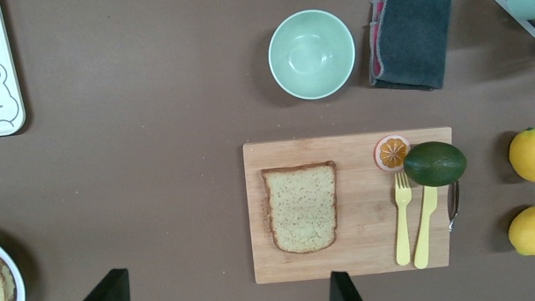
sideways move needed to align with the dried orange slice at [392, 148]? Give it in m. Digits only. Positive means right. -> 0.227
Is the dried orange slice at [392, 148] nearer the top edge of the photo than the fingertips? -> yes
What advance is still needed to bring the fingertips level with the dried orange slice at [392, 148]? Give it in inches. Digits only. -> 14.5
